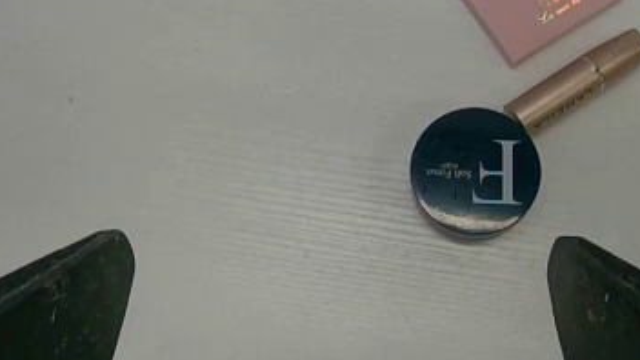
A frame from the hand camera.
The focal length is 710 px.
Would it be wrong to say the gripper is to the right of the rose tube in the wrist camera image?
Yes.

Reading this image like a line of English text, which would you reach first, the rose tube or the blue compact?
The blue compact.

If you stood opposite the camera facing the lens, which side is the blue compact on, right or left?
Left.

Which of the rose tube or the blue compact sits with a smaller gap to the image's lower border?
The blue compact.

